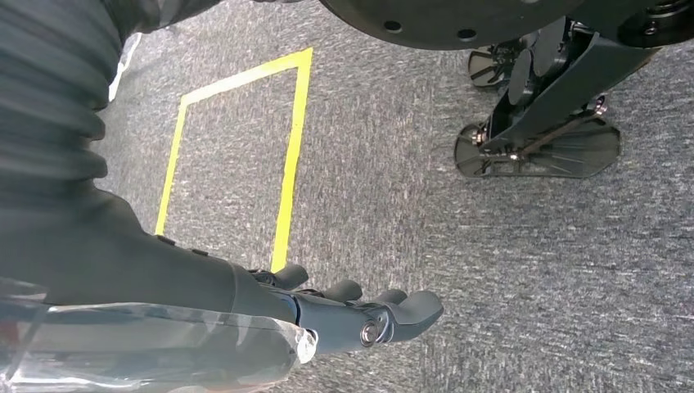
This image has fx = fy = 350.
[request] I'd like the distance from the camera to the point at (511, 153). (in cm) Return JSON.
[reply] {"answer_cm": 60.6}
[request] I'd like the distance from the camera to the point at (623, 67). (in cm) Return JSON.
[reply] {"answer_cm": 28.1}
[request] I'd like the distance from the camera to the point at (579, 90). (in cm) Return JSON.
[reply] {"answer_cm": 32.6}
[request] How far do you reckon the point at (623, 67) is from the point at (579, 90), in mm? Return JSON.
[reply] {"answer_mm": 46}
